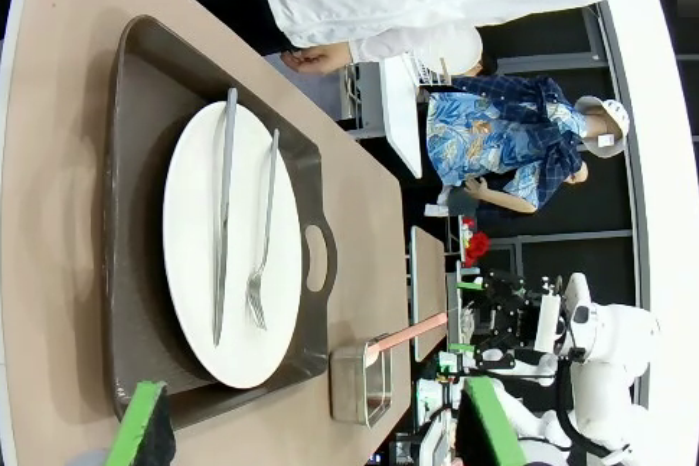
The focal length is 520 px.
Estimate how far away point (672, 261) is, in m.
3.716
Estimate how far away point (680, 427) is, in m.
3.578
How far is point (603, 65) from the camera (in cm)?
418.9
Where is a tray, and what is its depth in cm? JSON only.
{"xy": [163, 81], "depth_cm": 39.6}
